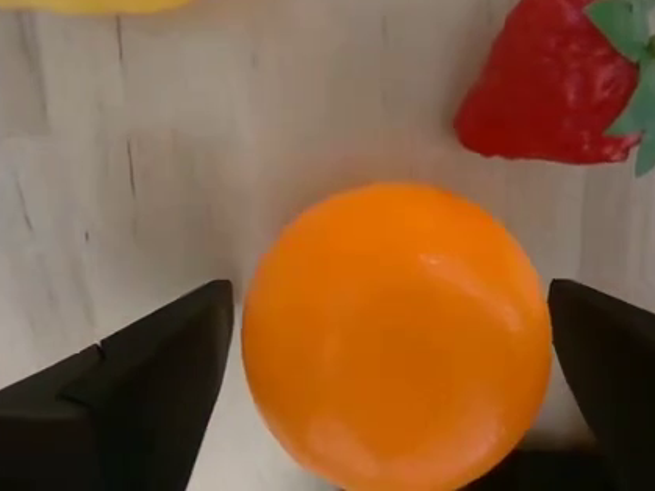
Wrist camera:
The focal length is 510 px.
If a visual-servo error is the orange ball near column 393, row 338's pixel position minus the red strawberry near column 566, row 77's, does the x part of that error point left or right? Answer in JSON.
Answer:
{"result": "left"}
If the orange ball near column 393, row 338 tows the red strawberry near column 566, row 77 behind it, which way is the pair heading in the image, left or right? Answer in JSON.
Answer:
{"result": "left"}
